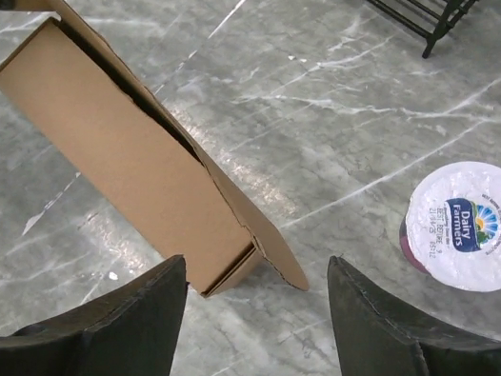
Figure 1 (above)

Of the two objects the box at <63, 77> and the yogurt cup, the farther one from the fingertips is the box.
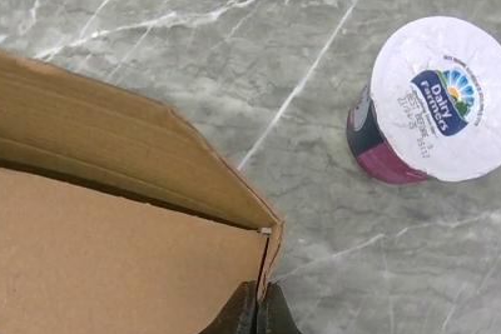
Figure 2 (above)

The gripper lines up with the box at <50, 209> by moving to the left.
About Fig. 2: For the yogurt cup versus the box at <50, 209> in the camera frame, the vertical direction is up.
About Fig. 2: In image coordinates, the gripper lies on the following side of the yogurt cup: left.
